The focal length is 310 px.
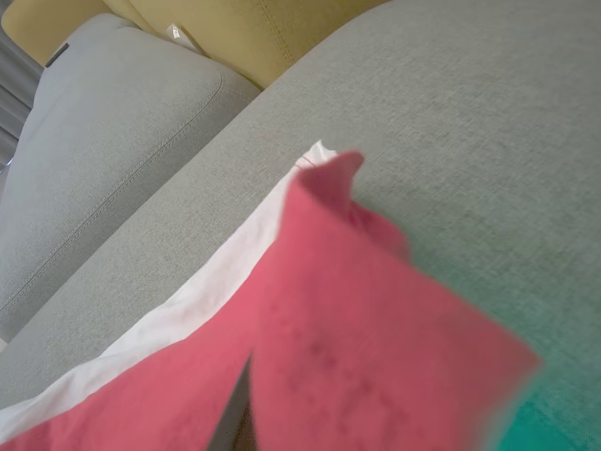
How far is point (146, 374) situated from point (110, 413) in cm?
1.9

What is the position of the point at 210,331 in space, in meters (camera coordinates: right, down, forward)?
(-0.035, 0.041, 0.117)

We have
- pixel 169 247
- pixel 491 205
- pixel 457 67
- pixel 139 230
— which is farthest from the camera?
pixel 139 230

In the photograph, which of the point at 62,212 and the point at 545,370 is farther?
the point at 62,212

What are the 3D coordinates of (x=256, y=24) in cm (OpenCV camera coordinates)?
(-5.2, -24.3, 39.1)

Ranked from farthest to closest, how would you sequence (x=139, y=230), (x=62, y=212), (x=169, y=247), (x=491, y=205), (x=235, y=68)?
(x=235, y=68)
(x=62, y=212)
(x=139, y=230)
(x=169, y=247)
(x=491, y=205)

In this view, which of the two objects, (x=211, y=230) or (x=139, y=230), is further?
(x=139, y=230)

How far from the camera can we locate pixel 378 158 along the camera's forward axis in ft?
0.560

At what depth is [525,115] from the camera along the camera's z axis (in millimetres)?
146

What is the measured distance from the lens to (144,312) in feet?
0.610

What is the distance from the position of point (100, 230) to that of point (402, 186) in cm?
43.6

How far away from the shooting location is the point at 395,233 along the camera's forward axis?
134mm

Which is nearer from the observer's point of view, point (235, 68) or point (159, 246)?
point (159, 246)

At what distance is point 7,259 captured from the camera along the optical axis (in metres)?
0.451

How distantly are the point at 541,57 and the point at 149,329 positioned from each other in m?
0.242

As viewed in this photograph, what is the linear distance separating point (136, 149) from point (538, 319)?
19.01 inches

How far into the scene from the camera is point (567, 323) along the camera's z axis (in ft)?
0.307

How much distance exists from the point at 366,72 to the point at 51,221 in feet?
1.542

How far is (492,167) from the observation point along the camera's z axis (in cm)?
13.7

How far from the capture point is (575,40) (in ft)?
0.538

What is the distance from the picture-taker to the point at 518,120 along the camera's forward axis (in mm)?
146

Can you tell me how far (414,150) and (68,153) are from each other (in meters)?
0.568

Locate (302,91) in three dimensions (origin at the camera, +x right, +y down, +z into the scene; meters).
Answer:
(0.002, -0.108, 0.259)
